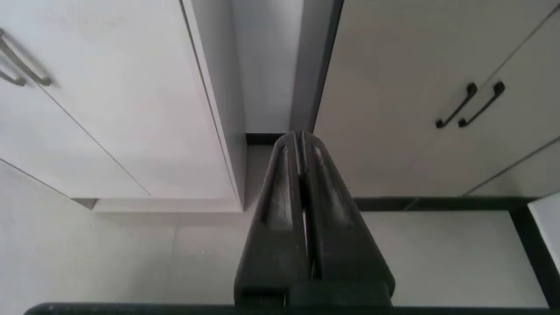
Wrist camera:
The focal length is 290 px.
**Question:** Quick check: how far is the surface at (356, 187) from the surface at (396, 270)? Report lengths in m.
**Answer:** 0.405 m.

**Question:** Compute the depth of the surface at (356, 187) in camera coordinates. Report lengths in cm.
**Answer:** 96.6 cm.

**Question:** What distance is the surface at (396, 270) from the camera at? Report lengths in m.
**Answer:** 1.092 m.

